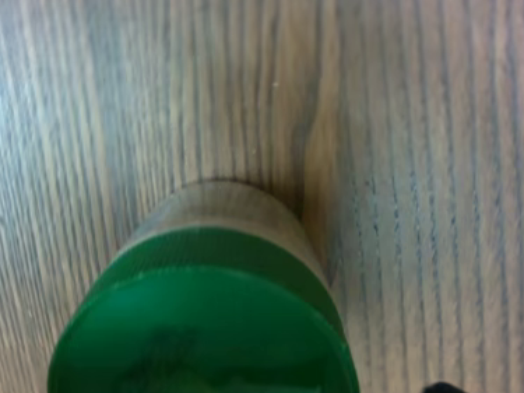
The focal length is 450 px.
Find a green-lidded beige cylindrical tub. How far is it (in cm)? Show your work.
Pixel: (204, 381)
Endpoints: (62, 337), (343, 337)
Size in the image = 343 − 62 = 281 px
Real size ≈ 5.5 cm
Distance = focal length × real size ÷ size in the image = 450 × 5.5 ÷ 281 = 8.8 cm
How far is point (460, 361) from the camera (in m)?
0.18
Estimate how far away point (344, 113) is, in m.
0.15
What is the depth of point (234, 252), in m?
0.09
